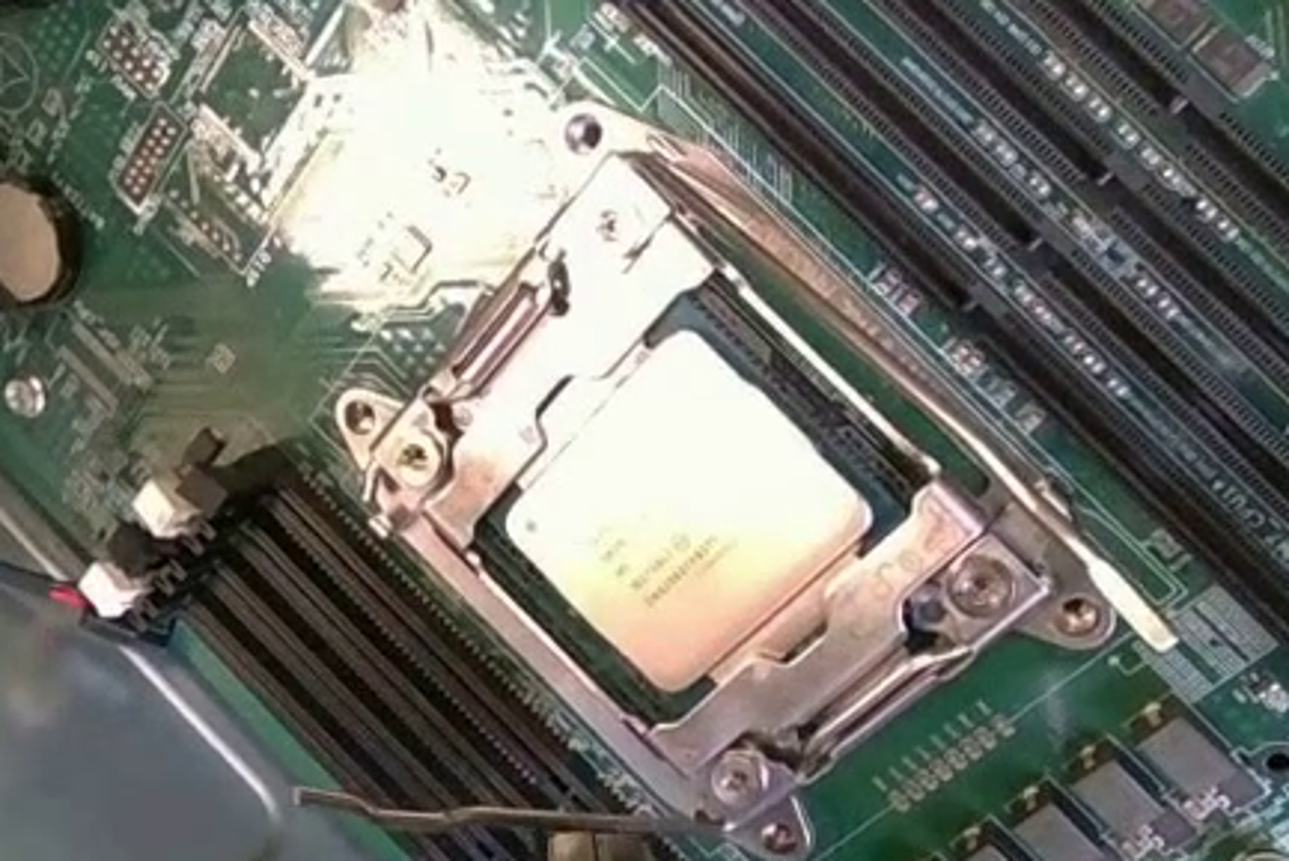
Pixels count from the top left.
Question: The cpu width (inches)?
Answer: 1.6 inches

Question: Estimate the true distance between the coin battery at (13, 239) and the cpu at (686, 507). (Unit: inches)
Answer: 4.9 inches

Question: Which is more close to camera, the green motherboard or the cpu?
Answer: the cpu

